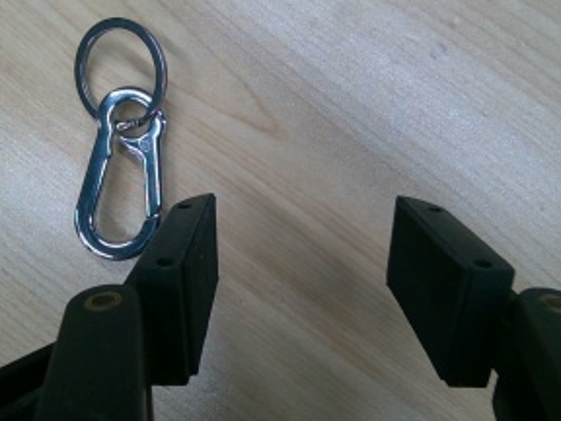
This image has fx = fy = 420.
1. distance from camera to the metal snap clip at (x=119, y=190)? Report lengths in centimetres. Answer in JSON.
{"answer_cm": 12.4}
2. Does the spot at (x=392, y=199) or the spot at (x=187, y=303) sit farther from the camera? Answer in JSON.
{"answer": "spot at (x=392, y=199)"}
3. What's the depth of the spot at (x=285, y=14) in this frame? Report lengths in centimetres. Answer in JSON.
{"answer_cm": 12.5}
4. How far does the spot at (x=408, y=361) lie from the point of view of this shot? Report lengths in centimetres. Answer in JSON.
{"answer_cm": 12.4}
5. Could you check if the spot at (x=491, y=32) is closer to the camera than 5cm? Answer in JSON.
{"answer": false}
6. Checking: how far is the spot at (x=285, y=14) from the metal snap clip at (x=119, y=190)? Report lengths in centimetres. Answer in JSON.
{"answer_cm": 7.1}
